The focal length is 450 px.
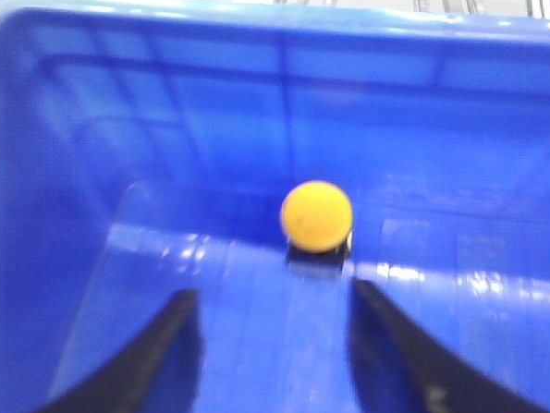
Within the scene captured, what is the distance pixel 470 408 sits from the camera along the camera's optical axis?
0.212 ft

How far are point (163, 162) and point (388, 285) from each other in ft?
0.559

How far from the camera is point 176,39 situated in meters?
0.204

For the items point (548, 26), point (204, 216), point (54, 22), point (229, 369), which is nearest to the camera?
point (548, 26)

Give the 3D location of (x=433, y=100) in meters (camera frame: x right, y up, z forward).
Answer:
(0.074, 0.049, 0.210)

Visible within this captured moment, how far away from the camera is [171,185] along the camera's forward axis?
1.096ft

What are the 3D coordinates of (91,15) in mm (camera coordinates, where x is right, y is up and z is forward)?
(-82, 85, 201)

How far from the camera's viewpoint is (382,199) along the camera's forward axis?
30.2 cm

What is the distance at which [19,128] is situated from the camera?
225mm

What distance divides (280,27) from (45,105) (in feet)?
0.447

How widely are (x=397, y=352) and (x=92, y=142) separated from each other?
0.825 feet

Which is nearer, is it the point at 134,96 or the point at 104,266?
the point at 134,96

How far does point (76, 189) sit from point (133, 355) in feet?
0.729

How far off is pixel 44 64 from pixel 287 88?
12.4cm

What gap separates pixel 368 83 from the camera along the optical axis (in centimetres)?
20.8

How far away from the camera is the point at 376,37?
18.3 cm

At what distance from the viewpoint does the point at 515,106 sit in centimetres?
20.5

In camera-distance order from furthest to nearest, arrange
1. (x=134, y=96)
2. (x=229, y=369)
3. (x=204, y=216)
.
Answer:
1. (x=204, y=216)
2. (x=229, y=369)
3. (x=134, y=96)

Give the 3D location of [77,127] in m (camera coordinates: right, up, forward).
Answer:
(-0.117, 0.047, 0.267)

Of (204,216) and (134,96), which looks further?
(204,216)

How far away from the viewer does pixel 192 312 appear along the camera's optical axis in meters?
0.104

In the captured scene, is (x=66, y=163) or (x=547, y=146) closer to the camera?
(x=547, y=146)

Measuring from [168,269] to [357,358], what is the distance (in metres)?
0.220
